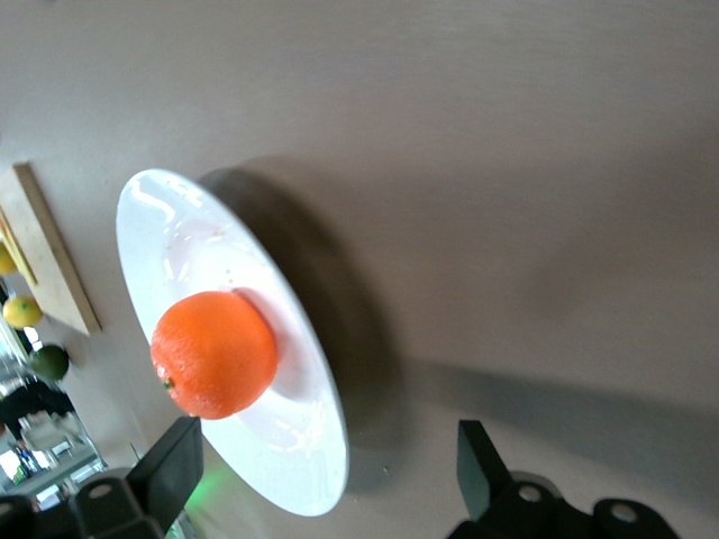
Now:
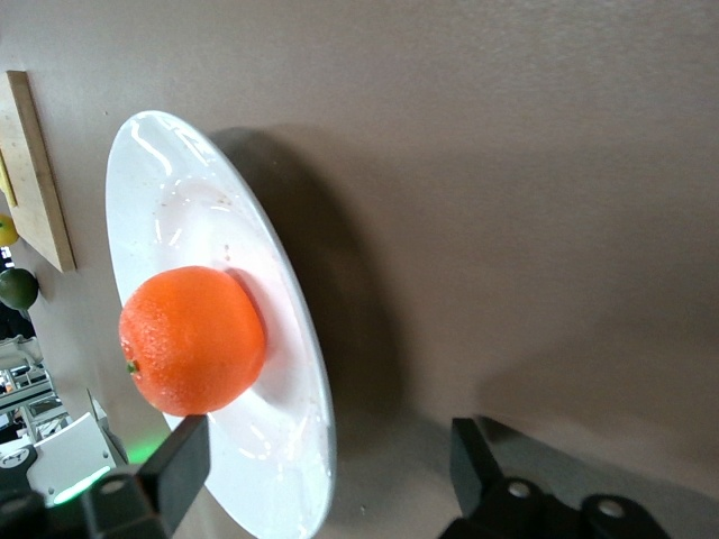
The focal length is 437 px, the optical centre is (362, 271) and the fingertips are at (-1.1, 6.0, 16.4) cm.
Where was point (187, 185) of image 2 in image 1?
[186, 226]
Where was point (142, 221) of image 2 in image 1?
[154, 265]
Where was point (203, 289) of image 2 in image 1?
[215, 307]
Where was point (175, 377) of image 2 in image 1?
[204, 383]
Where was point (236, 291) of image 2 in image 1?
[242, 305]
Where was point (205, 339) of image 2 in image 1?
[223, 347]
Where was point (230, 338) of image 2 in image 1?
[244, 343]
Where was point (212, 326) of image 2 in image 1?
[227, 335]
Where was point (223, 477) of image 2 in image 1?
[262, 474]
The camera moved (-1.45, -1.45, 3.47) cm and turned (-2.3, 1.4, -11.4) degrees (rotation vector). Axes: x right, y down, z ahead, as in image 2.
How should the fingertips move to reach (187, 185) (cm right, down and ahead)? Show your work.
In image 1: (186, 226)
Lens distortion: small
Corrected for the turn = (186, 226) rotated by (2.3, -1.4, 11.4) degrees = (187, 172)
Disparity in y = 172 - 185 = -13 px
Pixels from centre = 172 - 271 = -99 px
Depth = (focal length * move down - pixels from centre * move ahead) / disparity = (437 * (-1.45) - (-99) * 3.47) / (-13) = (-633.65 - (-343.53)) / (-13) = -290.12 / (-13) = 22.3 cm
Right of the camera = (x - centre x) * depth / focal length = (187 - 362) * 22.3 / 437 = -8.9 cm
Down from the camera = (y - centre y) * depth / focal length = (185 - 271) * 22.3 / 437 = -4.4 cm
From the fingertips = (right, down, depth) - fingertips = (-8.9, -4.4, 22.3) - (-1.1, 6.0, 16.4) = (-7.8, -10.4, 5.9) cm
Would the fingertips close on that exact spot? no
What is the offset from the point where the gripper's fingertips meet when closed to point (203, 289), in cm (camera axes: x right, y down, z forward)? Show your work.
In image 1: (215, 307)
Lens distortion: small
Corrected for the turn = (215, 307) rotated by (2.3, -1.4, 11.4) degrees = (201, 259)
Disparity in y = 259 - 289 = -30 px
Pixels from centre = 259 - 271 = -12 px
Depth = (focal length * move down - pixels from centre * move ahead) / disparity = (437 * (-1.45) - (-12) * 3.47) / (-30) = (-633.65 - (-41.64)) / (-30) = -592.01 / (-30) = 19.7 cm
Right of the camera = (x - centre x) * depth / focal length = (203 - 362) * 19.7 / 437 = -7.2 cm
Down from the camera = (y - centre y) * depth / focal length = (289 - 271) * 19.7 / 437 = 0.8 cm
From the fingertips = (right, down, depth) - fingertips = (-7.2, 0.8, 19.7) - (-1.1, 6.0, 16.4) = (-6.1, -5.2, 3.3) cm
Would the fingertips close on that exact spot? no
